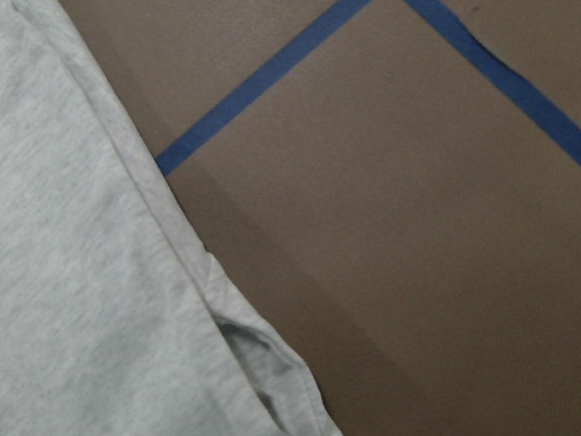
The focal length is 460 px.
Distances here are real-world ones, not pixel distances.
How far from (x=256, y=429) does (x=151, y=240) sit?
80 mm

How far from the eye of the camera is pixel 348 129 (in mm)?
186

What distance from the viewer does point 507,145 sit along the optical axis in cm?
17.4

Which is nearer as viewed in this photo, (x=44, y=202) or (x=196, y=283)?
(x=196, y=283)

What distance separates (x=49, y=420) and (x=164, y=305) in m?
0.068

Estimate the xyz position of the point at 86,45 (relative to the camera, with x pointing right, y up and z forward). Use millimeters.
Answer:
(-94, 80, 214)

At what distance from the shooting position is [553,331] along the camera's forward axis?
0.524 ft

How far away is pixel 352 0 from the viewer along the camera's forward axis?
0.196m

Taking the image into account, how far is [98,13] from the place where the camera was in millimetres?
220

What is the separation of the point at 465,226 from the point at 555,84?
64mm

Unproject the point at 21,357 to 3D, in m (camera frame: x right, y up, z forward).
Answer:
(-0.110, -0.057, 0.188)

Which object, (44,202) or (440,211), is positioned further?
(44,202)

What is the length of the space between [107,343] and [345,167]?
115mm

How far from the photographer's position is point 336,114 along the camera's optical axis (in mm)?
189

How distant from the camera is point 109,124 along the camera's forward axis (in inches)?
7.75

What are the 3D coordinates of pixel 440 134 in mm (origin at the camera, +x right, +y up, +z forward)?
(58, 32, 179)

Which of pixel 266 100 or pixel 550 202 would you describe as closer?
pixel 550 202

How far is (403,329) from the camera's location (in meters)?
0.169

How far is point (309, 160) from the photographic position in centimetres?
18.7

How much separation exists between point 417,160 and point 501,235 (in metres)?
0.041
